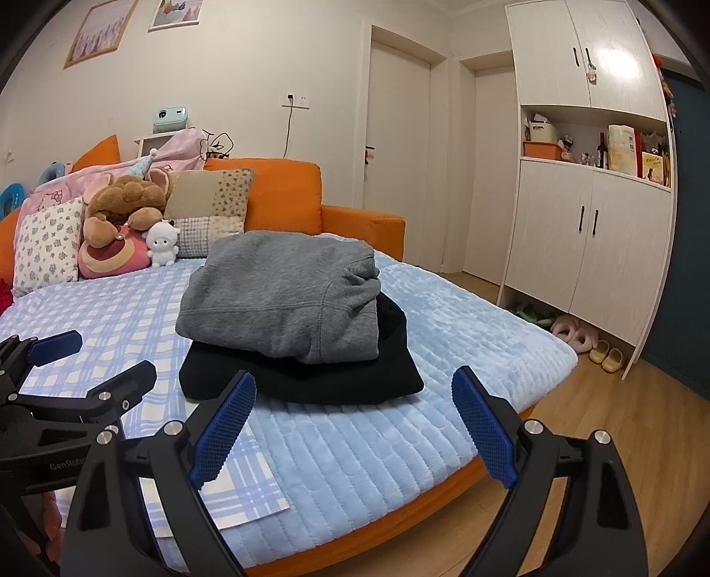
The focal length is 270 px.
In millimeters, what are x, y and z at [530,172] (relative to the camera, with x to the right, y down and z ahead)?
(1000, -709, 1219)

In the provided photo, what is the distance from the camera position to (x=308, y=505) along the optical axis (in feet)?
0.56

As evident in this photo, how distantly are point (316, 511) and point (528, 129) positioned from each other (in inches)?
74.99

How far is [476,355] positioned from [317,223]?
3.473ft

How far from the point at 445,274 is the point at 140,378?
8.134ft

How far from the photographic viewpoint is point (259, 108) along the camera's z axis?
3.931ft

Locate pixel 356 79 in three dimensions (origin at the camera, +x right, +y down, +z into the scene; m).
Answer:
(0.005, -1.451, 1.408)

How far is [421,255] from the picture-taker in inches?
95.85

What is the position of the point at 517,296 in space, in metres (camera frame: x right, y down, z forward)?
(1.088, -0.003, 1.624)

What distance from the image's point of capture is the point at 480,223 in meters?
2.19

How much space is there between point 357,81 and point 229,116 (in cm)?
88.2

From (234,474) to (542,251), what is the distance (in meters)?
1.65

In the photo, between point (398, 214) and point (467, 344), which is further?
point (398, 214)

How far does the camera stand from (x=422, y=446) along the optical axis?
224 mm

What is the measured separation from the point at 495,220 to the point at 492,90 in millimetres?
1198

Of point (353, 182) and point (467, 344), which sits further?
point (353, 182)

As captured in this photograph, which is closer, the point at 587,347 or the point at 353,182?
the point at 587,347

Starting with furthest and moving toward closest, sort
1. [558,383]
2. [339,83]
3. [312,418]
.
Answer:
[339,83] > [558,383] > [312,418]

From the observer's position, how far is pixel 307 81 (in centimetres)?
126.7

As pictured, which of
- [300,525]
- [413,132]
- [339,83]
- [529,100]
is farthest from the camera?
[413,132]

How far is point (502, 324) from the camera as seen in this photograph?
425mm

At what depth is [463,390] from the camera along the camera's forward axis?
0.10 meters

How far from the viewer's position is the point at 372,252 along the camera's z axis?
31.8cm
